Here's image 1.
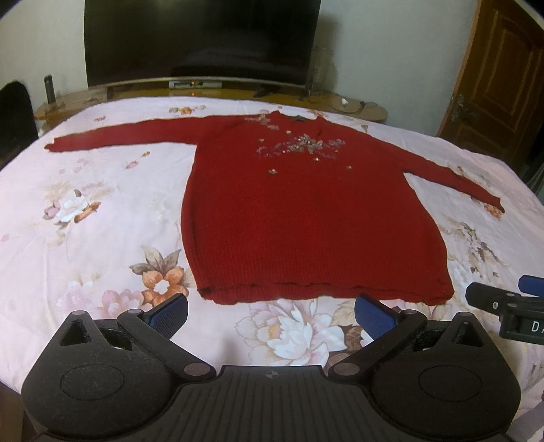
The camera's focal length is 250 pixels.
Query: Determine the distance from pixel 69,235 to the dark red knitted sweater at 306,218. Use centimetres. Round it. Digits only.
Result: 33
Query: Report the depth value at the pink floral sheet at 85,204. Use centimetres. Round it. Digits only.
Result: 31
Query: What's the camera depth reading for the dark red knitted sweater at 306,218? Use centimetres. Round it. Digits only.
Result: 33
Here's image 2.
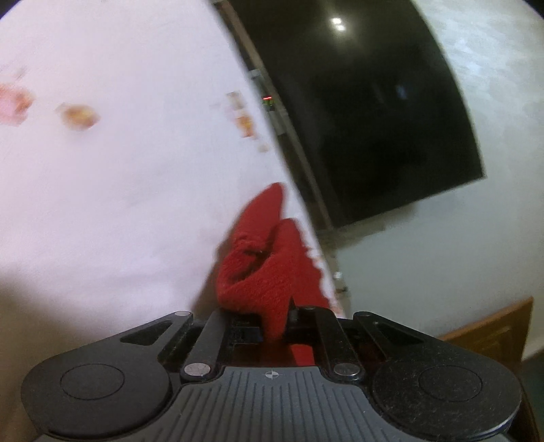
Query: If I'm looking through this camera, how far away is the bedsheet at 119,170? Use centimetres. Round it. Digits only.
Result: 9
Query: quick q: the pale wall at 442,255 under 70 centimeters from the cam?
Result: No.
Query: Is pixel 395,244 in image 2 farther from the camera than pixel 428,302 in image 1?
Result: Yes.
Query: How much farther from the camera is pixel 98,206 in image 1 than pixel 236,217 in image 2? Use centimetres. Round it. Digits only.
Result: 13
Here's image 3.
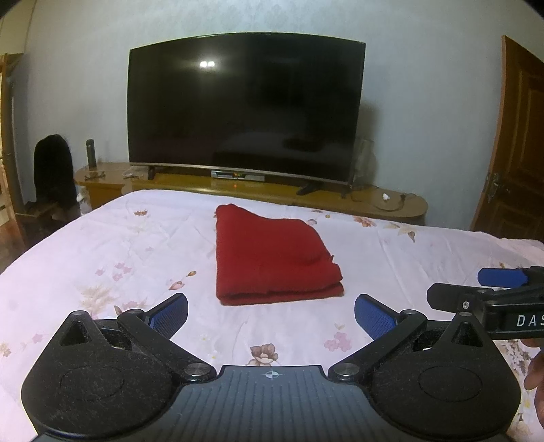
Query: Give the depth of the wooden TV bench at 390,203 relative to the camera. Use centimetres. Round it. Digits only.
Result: 113
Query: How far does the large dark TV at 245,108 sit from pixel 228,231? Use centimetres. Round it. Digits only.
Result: 76
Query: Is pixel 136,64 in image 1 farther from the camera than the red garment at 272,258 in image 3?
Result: Yes.
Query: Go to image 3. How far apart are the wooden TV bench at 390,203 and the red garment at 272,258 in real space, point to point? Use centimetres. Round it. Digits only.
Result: 91
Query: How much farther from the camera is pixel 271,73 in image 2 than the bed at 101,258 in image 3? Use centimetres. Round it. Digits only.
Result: 31
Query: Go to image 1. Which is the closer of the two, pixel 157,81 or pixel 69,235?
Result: pixel 69,235
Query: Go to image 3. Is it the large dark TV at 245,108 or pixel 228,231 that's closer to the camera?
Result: pixel 228,231
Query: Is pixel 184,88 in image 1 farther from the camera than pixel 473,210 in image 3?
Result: No.
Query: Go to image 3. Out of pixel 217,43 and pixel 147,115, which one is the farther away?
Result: pixel 147,115
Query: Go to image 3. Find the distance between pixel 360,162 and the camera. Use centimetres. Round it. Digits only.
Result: 119
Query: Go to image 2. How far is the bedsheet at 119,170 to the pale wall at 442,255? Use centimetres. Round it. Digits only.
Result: 140
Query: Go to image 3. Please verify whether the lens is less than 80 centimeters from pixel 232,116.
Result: No.
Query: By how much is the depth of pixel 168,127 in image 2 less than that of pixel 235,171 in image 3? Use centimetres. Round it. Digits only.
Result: 105
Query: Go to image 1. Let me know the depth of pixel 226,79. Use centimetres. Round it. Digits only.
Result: 102
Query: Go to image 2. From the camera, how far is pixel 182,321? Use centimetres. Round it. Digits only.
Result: 8
